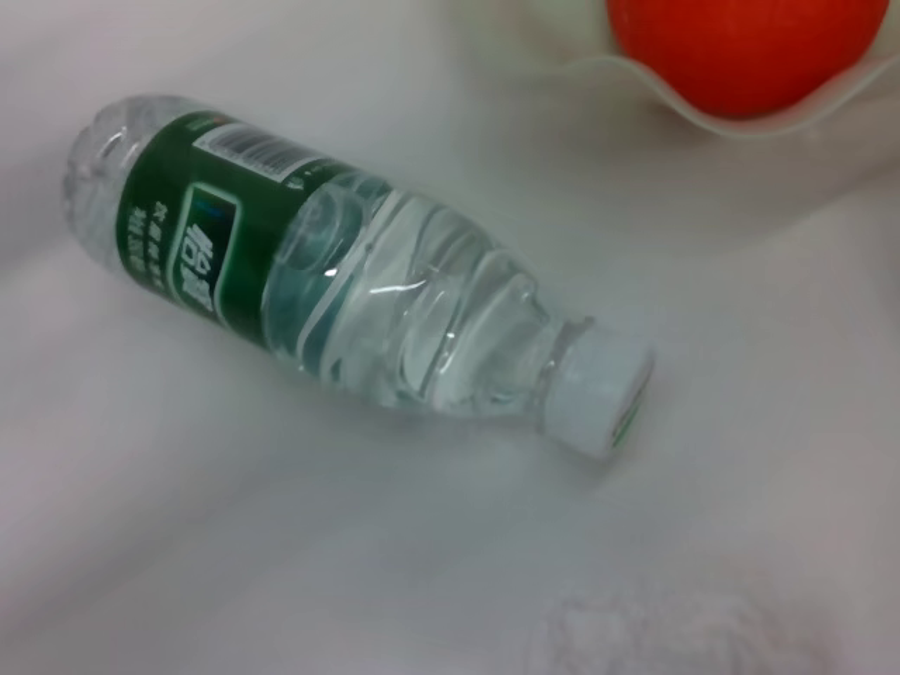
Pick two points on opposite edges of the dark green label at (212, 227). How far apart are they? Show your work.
Physical size ~ 5.5 cm
Edges: (177, 303), (258, 130)
Size in pixels = sqrt((258 - 177)**2 + (303 - 130)**2) = 191 px
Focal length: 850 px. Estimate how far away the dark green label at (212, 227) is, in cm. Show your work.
Distance from the camera = focal length * physical size / size in pixels = 850 * 5.5 / 191 = 24.5 cm
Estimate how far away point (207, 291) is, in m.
0.234
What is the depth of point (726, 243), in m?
0.263
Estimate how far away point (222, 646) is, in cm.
23.9
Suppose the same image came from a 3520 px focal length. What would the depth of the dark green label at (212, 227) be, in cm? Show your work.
Distance from the camera = focal length * physical size / size in pixels = 3520 * 5.5 / 191 = 101.4 cm
